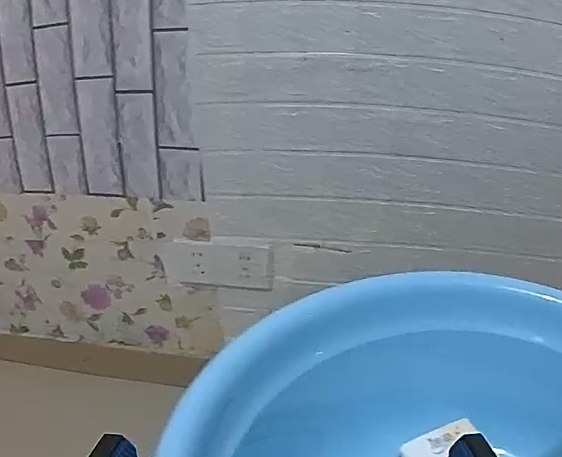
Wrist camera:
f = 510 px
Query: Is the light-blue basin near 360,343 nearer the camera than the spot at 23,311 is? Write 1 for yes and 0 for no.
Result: 1
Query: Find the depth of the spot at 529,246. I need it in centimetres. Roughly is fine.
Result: 77
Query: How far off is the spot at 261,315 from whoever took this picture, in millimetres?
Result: 928
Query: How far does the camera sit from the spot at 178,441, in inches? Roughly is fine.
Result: 6
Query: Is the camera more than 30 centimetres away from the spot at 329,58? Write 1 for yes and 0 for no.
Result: 1
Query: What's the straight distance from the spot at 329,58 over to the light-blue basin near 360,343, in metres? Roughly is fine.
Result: 0.53
